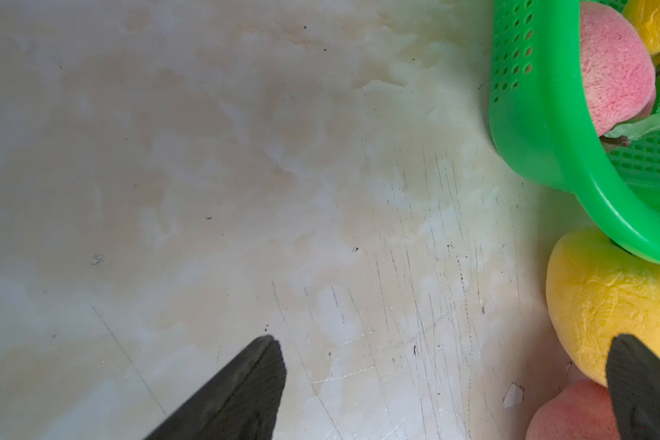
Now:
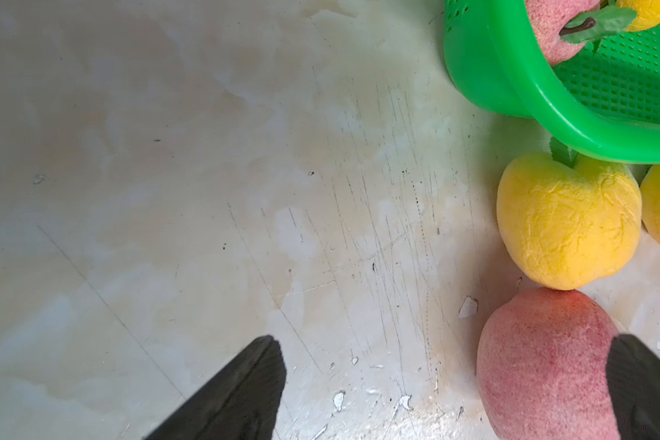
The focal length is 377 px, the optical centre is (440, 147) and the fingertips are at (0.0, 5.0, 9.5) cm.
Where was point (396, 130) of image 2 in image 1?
[442, 202]
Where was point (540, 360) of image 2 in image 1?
out of view
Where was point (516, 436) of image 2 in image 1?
out of view
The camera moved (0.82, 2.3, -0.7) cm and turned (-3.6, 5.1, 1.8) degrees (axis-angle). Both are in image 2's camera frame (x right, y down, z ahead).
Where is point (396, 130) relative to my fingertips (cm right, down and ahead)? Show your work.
In image 1: (442, 202)
Lens distortion: small, but non-square pixels can throw off triangulation
Depth by eye ≈ 20.4 cm
Right of the camera = (x - centre x) * depth / focal length = (396 - 440) * 20.4 / 377 = -2.4 cm
Down from the camera = (y - centre y) * depth / focal length = (130 - 147) * 20.4 / 377 = -0.9 cm
From the fingertips = (right, down, depth) - fingertips = (-2.4, -0.9, 20.4) - (0.0, 5.0, 9.5) = (-2.4, -5.9, 10.9) cm
Between the fingers? no
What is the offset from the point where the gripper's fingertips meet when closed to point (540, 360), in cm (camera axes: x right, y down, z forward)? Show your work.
In image 1: out of view, so can't triangulate
Depth by eye ≈ 17.1 cm
Right of the camera ≈ 4.6 cm
Down from the camera ≈ 9.1 cm
From the fingertips = (right, down, depth) - fingertips = (4.6, 9.1, 17.1) - (0.0, 5.0, 9.5) = (4.6, 4.1, 7.6) cm
Between the fingers? no
